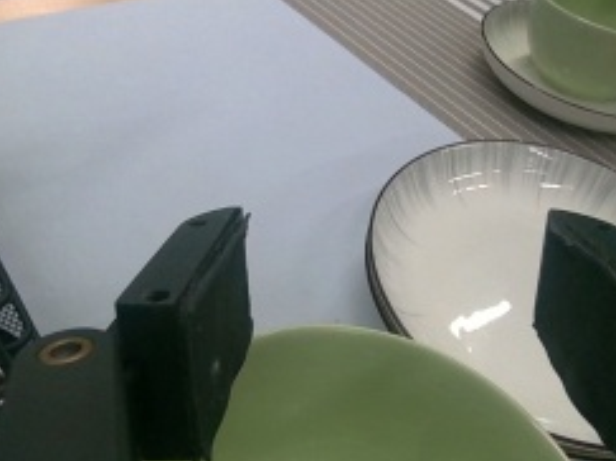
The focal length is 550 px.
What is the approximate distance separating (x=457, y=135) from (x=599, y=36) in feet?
0.369

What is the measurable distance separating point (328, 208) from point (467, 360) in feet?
0.398

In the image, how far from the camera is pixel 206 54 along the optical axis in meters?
0.423

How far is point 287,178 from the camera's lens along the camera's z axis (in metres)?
0.332

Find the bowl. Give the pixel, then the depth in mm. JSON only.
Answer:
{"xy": [368, 459], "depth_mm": 179}

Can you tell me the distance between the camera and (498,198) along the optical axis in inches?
12.11

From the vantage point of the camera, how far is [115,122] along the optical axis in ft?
1.170

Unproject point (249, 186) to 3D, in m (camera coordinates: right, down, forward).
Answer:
(-0.033, -0.025, 0.325)

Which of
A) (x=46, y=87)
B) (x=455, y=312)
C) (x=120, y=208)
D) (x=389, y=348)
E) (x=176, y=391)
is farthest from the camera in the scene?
(x=46, y=87)

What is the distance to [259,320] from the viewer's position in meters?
0.260

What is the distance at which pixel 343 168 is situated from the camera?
13.49 inches

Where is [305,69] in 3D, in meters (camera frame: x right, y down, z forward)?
(-0.001, -0.120, 0.421)

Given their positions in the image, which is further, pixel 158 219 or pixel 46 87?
pixel 46 87

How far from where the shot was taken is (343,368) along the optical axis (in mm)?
171

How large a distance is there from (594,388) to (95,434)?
0.241ft

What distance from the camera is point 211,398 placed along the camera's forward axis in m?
0.087

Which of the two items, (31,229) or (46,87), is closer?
(31,229)

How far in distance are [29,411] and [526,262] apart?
0.870 feet
